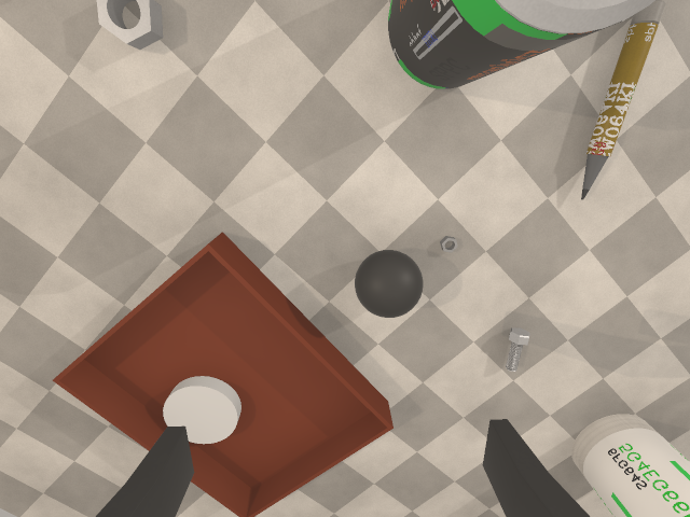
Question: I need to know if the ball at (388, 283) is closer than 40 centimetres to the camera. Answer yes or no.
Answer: Yes.

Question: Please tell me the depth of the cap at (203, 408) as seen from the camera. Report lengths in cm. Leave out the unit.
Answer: 26

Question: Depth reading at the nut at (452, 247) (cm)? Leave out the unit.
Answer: 23

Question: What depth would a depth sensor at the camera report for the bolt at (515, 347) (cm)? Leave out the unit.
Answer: 25

